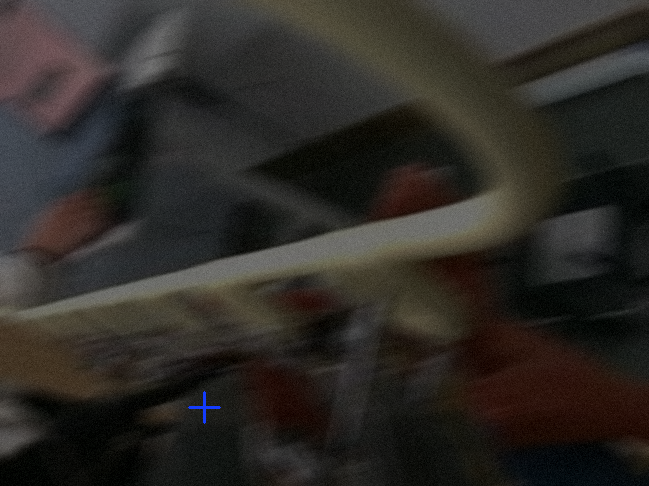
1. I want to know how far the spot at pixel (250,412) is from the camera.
Roughly 7.9cm from the viewpoint.
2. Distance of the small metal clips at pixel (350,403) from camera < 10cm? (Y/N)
Y
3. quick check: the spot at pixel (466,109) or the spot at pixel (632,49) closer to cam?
Should be the spot at pixel (466,109).
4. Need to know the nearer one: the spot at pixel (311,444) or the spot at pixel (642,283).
I'd say the spot at pixel (311,444).
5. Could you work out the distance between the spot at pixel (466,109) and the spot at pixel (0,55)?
About 154.9cm apart.
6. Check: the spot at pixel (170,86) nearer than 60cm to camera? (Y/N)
N
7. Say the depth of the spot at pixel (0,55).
142.2cm.
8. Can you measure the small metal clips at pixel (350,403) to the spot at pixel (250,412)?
Somewhere around 1.1cm.
